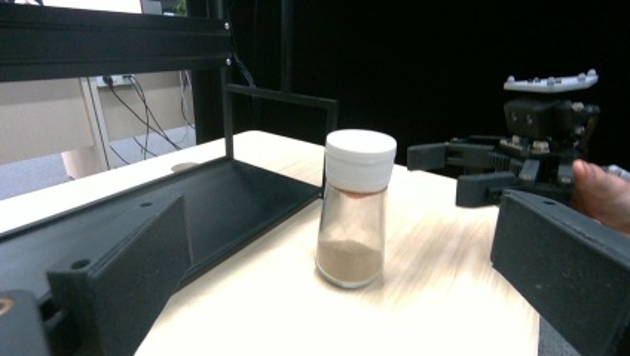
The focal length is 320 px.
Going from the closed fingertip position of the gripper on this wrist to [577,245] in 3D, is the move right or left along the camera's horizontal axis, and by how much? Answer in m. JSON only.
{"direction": "right", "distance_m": 0.047}

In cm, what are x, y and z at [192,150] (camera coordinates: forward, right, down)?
(64.2, -24.4, -5.6)

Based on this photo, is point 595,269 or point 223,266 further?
point 223,266

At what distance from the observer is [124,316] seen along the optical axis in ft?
0.21

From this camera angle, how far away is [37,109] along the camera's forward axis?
50.47 inches

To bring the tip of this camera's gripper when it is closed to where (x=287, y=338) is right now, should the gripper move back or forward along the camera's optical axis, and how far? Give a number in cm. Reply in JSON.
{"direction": "forward", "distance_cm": 13.8}

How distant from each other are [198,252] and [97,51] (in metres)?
0.24

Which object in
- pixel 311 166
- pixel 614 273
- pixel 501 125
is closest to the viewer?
pixel 614 273

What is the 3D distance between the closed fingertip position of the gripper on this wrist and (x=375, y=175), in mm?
148

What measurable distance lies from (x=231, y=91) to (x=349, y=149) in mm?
320

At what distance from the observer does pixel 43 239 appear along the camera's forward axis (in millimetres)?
343

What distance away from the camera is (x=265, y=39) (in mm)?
1331

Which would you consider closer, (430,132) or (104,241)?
(104,241)

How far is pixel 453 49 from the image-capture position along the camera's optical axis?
1.02m

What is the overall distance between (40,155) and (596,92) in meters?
1.96

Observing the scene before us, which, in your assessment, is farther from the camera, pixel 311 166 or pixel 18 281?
pixel 311 166

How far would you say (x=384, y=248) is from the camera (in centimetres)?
30.6

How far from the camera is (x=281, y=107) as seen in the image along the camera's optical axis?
1.44m

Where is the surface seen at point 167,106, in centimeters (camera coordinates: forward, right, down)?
(174.2, -80.1, -39.4)

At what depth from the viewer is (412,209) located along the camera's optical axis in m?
0.45

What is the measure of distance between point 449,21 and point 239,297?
105.7 cm

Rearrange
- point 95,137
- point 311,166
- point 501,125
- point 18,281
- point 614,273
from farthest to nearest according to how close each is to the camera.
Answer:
1. point 95,137
2. point 501,125
3. point 311,166
4. point 18,281
5. point 614,273

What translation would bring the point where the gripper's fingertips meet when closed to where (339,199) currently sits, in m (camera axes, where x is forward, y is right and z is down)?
(0.164, 0.011, 0.010)

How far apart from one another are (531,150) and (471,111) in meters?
0.85

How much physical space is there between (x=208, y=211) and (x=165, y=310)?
0.16m

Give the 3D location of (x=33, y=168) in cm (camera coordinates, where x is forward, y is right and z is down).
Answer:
(179.2, -157.7, -5.8)

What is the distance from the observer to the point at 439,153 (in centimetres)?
33.3
